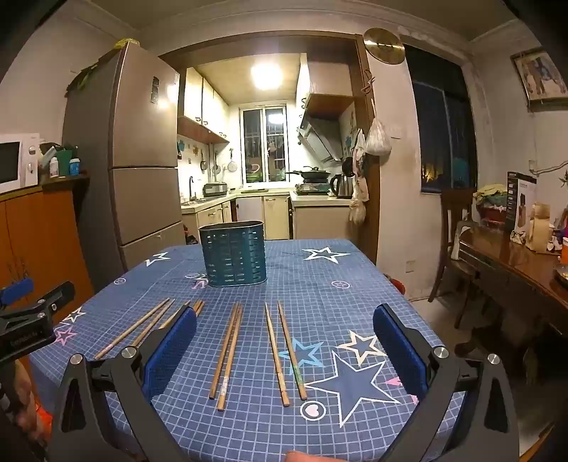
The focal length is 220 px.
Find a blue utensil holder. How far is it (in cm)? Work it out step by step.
Position in the image: (233, 247)
Edges: (203, 256), (264, 251)
Apparent span = sqrt((264 - 203)**2 + (256 - 251)**2) = 61 px
Physical span ~ 14.4 cm
Depth = focal length * physical span / apparent span = 220 * 14.4 / 61 = 51.9 cm
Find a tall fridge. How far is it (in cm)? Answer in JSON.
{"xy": [121, 121], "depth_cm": 66.5}
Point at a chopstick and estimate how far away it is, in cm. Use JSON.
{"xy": [269, 321], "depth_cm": 35.6}
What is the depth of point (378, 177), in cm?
131.6
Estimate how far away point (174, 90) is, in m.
1.022
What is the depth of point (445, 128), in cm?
126.1
